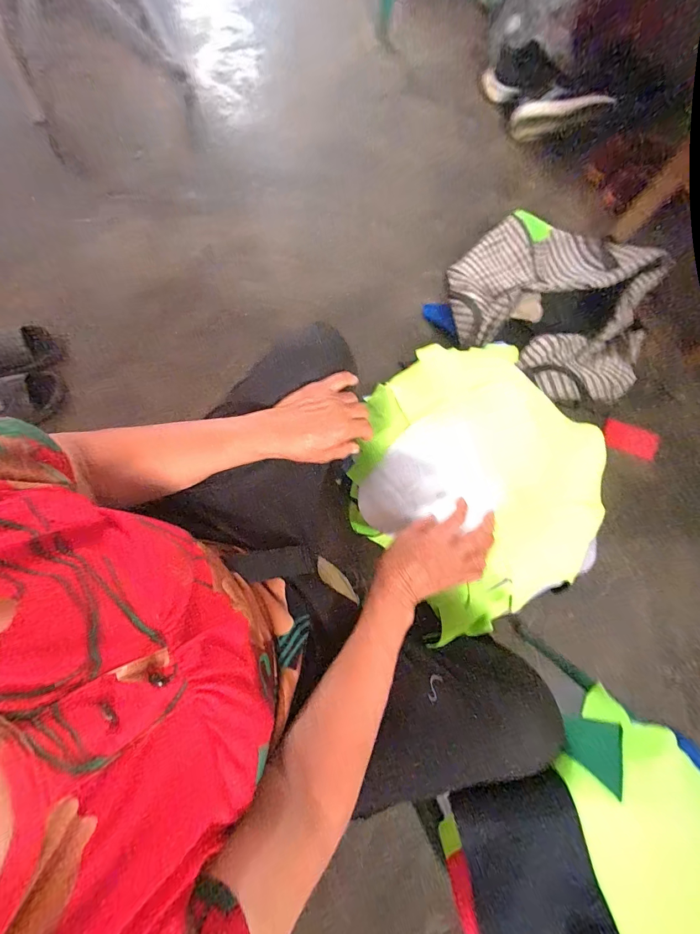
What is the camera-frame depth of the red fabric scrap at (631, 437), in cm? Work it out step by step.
Edge pixels: (602, 430), (658, 450)
Actual size across the view: about 14.2 cm
Apparent size = sqrt((658 - 602)^2 + (450 - 430)^2) = 59 px
Focal length: about 380 px
Depth = focal length * actual size / apparent size = 380 * 14.2 / 59 = 91.5 cm
